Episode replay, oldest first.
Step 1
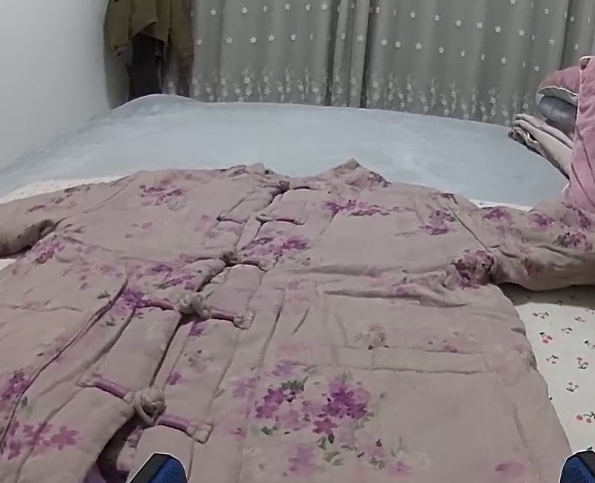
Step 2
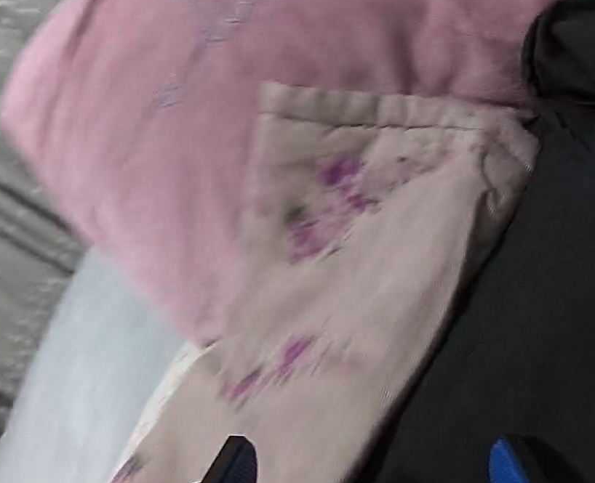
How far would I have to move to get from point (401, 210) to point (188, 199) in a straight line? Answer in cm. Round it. 14
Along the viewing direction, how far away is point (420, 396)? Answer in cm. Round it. 15
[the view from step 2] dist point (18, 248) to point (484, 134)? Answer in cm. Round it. 227
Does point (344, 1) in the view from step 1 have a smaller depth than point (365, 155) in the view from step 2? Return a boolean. false
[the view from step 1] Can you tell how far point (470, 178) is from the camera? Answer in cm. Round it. 85
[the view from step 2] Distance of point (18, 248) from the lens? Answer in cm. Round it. 193
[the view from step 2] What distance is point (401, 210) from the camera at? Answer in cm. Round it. 21
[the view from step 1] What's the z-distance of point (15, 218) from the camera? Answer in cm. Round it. 58
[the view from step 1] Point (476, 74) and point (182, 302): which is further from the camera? point (476, 74)
